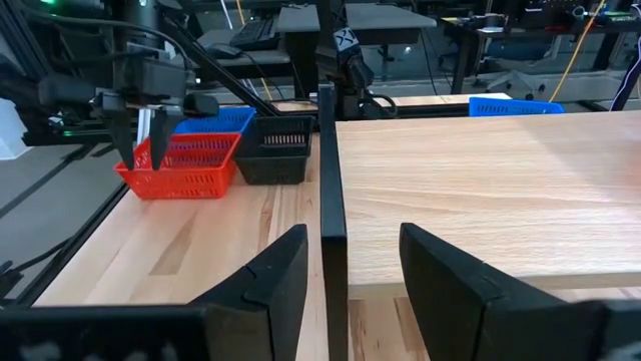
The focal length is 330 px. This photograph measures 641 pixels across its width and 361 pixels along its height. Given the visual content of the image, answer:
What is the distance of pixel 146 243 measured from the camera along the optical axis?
0.409 m

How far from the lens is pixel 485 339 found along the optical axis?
0.197 feet

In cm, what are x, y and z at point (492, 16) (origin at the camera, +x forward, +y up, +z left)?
(236.8, 120.6, -119.5)

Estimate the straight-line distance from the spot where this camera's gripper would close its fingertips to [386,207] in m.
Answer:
0.098

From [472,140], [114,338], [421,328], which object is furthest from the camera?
[472,140]

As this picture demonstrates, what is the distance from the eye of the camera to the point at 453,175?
0.231 m

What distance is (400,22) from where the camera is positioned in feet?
3.423

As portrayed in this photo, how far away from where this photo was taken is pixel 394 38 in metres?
1.056

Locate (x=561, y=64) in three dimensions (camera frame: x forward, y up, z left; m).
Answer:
(3.141, 1.137, -2.255)

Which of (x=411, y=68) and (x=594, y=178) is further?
(x=411, y=68)

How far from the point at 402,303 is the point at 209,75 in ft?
1.798

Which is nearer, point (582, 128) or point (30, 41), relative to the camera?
point (582, 128)

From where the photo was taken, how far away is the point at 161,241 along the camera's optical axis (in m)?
0.412

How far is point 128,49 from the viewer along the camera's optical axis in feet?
1.100

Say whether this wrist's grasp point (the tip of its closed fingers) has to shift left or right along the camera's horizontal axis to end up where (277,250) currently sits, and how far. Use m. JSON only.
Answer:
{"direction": "left", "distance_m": 0.023}

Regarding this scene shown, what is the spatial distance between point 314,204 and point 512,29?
248.7 cm

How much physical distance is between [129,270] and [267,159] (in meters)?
0.220

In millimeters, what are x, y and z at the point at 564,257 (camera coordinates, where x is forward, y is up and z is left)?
(165, -38, -120)

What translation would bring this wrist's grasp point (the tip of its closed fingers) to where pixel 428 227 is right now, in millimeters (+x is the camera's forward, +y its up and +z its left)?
(78, -7, -47)

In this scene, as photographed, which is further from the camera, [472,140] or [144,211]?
[144,211]

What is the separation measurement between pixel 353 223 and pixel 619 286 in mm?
136

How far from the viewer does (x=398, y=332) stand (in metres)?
0.296

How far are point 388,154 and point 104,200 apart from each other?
17.74 inches

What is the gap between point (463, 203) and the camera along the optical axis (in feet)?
0.673

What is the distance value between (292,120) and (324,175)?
18.07 inches

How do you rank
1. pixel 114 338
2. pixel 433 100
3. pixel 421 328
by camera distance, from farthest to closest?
pixel 433 100, pixel 421 328, pixel 114 338

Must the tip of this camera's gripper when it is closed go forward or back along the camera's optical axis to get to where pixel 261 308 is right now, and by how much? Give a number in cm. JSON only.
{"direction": "back", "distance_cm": 5.3}
